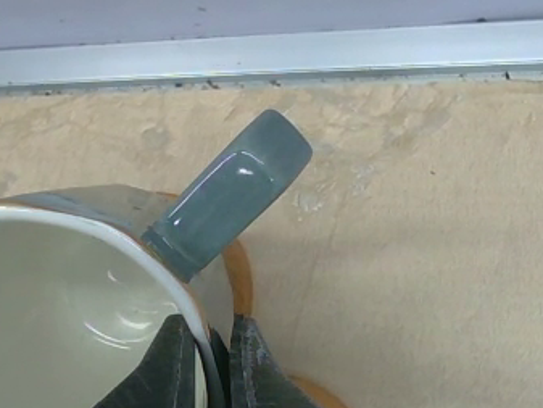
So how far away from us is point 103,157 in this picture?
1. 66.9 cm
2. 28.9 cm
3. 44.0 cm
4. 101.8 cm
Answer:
2. 28.9 cm
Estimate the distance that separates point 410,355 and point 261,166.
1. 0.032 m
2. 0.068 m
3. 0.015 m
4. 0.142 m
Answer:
4. 0.142 m
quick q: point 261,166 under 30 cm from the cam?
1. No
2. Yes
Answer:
2. Yes
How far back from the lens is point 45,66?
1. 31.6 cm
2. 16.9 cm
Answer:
1. 31.6 cm
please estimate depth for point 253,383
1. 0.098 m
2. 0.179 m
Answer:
1. 0.098 m
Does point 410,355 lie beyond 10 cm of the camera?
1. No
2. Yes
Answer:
2. Yes
